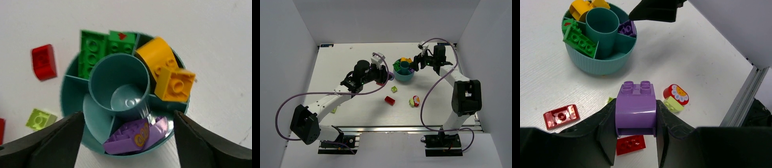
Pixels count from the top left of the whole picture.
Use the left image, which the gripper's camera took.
end effector advance needed to reach the lime lego at column 40, row 119: 2.9 in
camera-to-purple lego at column 132, row 135 distance: 7.3 in
TCP lateral offset to the lime lego at column 40, row 119: Left: 5.6 in
